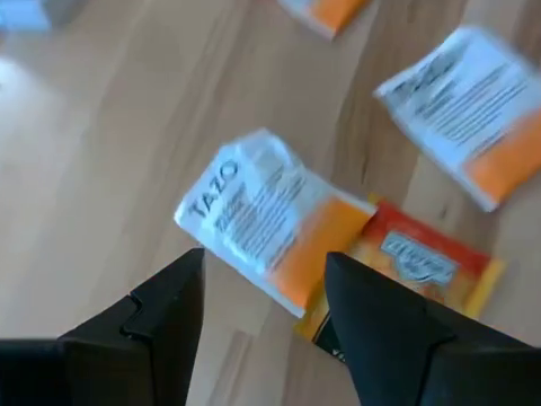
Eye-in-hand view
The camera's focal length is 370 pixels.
Operator: Work out how far the point at 25,112 is from the camera's viewpoint.
A. 8 inches
B. 14 inches
Robot: A
Operator: Depth estimate for the point at 335,343, please.
A. 12 inches
B. 22 inches
C. 41 inches
D. 7 inches
Robot: D
Operator: Need to know how much deeper the point at 43,188 is than the point at 118,318.
A. 9 inches
B. 5 inches
Robot: B
Operator: Checking: how far is the point at 141,288 from my camera right now?
A. 1 inch
B. 3 inches
Robot: B
Operator: What's the camera's distance to the point at 88,150?
A. 14 inches
B. 4 inches
C. 8 inches
Robot: C
